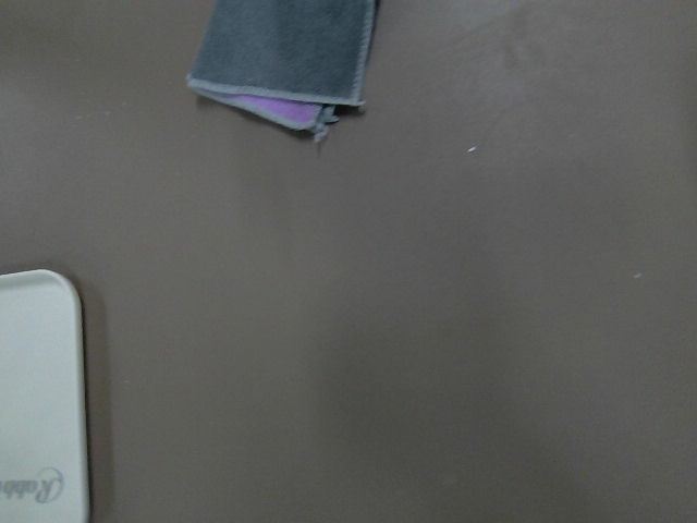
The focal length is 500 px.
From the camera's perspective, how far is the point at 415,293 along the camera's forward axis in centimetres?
33.6

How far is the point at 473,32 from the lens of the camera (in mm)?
337

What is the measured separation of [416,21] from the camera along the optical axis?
347 mm

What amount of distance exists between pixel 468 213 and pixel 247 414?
0.21 meters

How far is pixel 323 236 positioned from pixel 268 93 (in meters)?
0.11

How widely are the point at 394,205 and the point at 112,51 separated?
0.880ft

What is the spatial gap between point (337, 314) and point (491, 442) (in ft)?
0.42

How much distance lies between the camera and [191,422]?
0.37 meters

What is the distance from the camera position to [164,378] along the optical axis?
381 mm

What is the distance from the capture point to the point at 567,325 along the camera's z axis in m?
0.31

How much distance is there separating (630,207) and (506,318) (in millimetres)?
100

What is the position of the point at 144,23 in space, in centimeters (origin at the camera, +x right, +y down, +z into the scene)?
(-16.5, -19.0, 40.4)

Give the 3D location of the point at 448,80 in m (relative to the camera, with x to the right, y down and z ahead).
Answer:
(0.066, -0.121, 0.340)

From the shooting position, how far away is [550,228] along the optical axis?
1.038 ft

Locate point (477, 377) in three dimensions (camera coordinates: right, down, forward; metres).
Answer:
(0.081, 0.075, 0.321)

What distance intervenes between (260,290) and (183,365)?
8.4 cm

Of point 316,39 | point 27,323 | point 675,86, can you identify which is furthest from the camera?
point 27,323

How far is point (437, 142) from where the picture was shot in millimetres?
339

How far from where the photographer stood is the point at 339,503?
13.46 inches

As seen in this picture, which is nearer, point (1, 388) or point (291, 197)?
point (291, 197)

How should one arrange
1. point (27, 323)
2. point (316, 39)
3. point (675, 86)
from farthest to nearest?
point (27, 323) → point (316, 39) → point (675, 86)

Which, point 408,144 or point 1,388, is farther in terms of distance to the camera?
point 1,388

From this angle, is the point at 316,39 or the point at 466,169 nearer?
the point at 466,169
